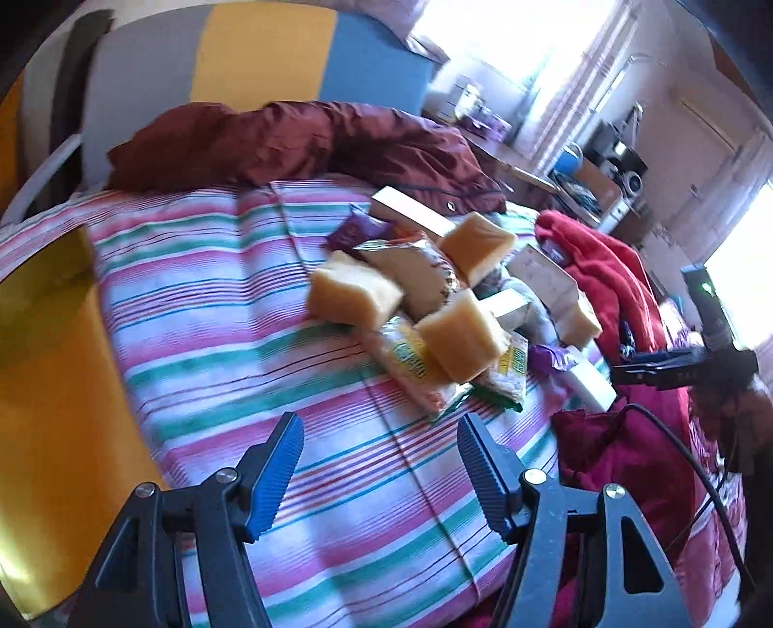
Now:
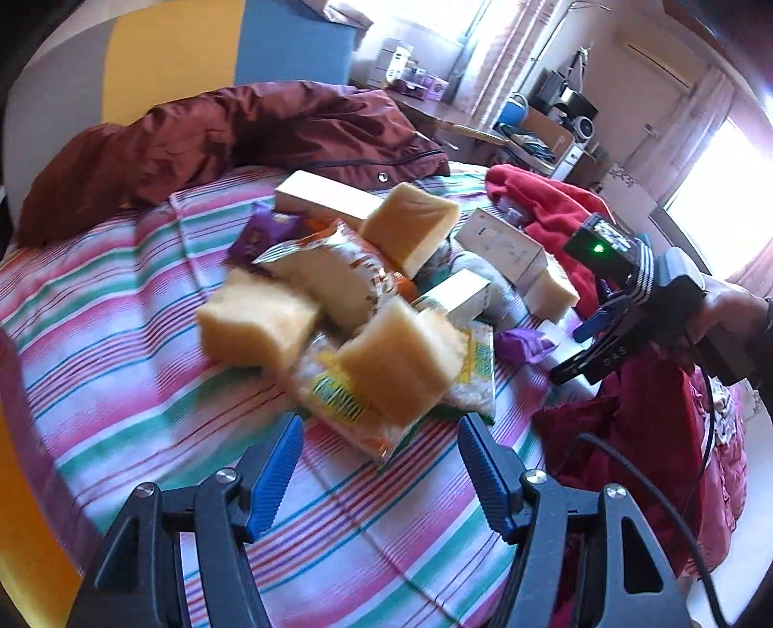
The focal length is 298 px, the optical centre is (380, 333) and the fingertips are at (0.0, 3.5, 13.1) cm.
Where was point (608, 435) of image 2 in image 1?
[612, 444]
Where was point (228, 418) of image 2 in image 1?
[315, 361]
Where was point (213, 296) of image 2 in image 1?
[319, 266]
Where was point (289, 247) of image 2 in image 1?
[382, 244]
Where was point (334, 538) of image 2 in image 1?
[387, 472]
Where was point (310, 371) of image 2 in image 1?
[391, 337]
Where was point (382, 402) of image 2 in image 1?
[448, 365]
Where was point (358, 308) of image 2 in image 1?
[432, 299]
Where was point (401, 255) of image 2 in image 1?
[467, 267]
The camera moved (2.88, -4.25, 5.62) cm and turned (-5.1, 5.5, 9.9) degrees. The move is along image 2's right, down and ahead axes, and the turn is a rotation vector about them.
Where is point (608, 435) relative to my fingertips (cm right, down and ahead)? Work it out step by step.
In image 1: (612, 444)
Lens distortion: too large to triangulate
Depth ≈ 21.9 cm
Right of the camera ≈ 22.6 cm
Down from the camera ≈ 10.0 cm
From the fingertips = (right, down, depth) - fingertips = (22.6, 10.0, 21.9) - (0.0, 3.5, 13.1) = (22.6, 6.5, 8.8) cm
Between the fingers? no
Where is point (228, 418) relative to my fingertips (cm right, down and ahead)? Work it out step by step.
In image 1: (315, 361)
Lens distortion: too large to triangulate
Depth ≈ 16.5 cm
Right of the camera ≈ -9.6 cm
Down from the camera ≈ 5.3 cm
From the fingertips = (right, down, depth) - fingertips = (-9.6, 5.3, 16.5) - (0.0, 3.5, 13.1) = (-9.6, 1.8, 3.4) cm
Between the fingers? no
